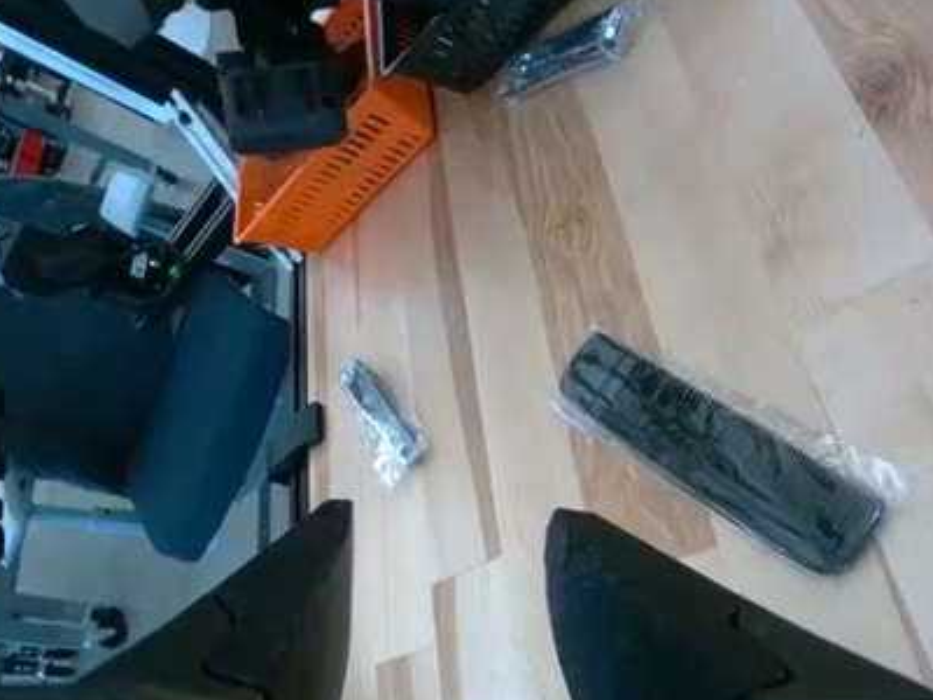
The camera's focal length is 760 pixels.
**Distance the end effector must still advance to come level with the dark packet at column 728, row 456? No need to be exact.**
12 cm.

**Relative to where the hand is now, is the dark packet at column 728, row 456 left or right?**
Right.

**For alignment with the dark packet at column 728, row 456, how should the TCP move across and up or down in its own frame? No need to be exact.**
Right: 10 cm, down: 4 cm.

